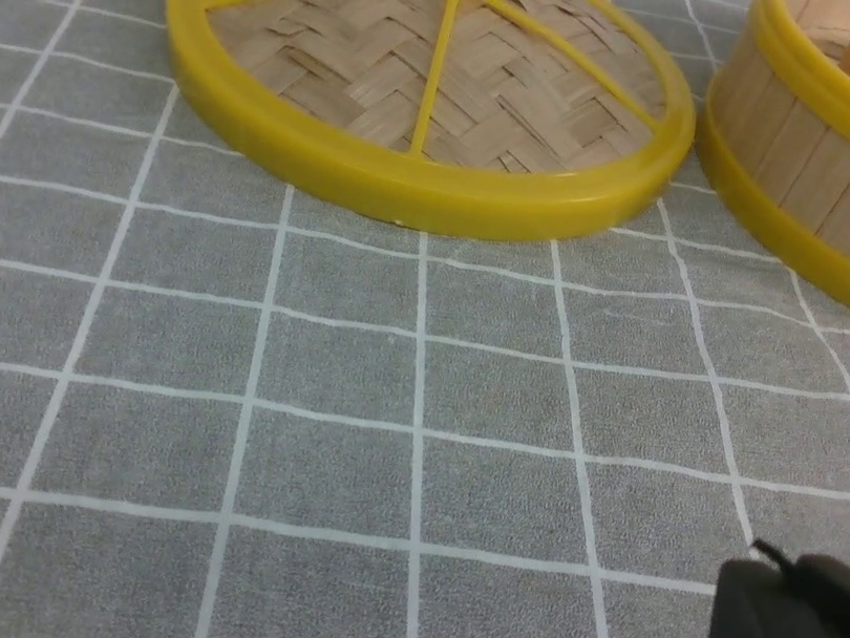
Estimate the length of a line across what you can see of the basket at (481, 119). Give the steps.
Actual size ≈ 20.3 cm
Opposite edges: (205, 119), (694, 119)
Size in pixels = 694 − 205 = 489 px
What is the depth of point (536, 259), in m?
0.341
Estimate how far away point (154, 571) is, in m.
0.225
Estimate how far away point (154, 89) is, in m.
0.362
